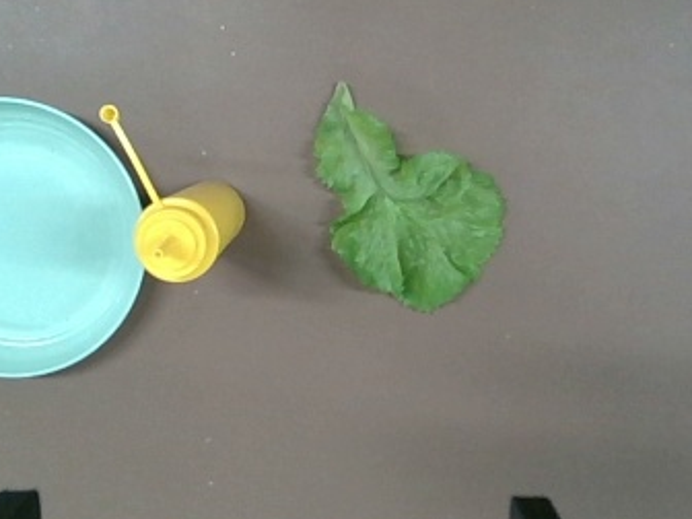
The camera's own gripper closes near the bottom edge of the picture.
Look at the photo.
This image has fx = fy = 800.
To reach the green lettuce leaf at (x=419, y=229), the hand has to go right.
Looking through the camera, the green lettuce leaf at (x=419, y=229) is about 56.8 centimeters away.
